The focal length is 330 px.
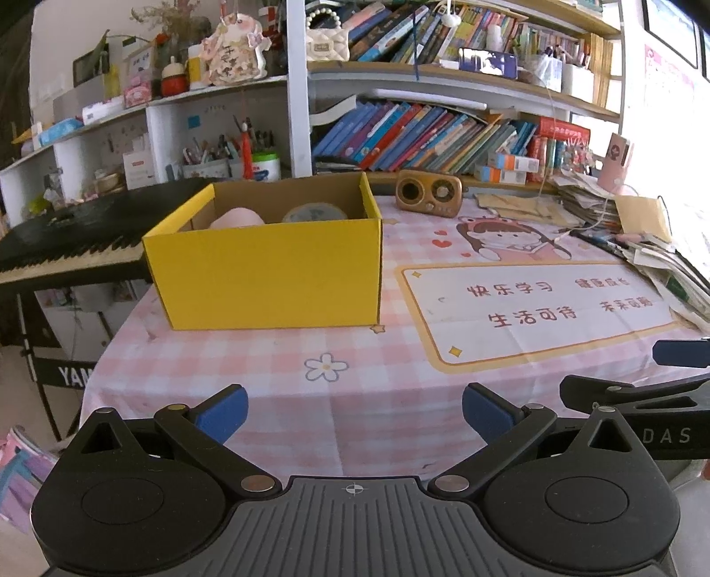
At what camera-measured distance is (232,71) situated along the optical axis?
0.553 metres

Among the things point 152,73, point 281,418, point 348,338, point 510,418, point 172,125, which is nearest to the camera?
point 510,418

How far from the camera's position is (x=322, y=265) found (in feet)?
0.989

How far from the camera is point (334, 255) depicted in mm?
297

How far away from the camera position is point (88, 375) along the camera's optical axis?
76.8 centimetres

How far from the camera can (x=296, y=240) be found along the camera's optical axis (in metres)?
0.285

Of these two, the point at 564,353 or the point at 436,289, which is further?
the point at 436,289

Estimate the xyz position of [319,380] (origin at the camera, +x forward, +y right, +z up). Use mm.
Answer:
(284, -32, -64)

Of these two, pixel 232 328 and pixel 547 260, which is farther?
pixel 547 260

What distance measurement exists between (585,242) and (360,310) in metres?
0.546

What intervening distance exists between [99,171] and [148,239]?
0.952 metres

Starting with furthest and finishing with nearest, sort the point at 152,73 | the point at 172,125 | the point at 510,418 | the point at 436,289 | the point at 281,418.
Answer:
the point at 172,125 > the point at 152,73 > the point at 436,289 > the point at 281,418 > the point at 510,418

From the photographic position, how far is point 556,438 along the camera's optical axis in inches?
2.88

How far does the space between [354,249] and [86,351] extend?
1.324 metres

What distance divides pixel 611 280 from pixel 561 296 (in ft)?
0.508

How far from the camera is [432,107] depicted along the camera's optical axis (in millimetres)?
718

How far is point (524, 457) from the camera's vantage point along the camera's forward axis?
64 millimetres

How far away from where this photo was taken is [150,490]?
0.050 metres

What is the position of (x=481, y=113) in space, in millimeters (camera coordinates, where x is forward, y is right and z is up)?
(752, 342, 528)

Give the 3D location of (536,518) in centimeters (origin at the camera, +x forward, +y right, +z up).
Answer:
(4.4, 3.2, -3.8)

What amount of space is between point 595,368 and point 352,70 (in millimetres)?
740

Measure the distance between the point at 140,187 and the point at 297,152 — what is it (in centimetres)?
50.0

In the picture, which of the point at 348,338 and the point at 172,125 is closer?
the point at 348,338
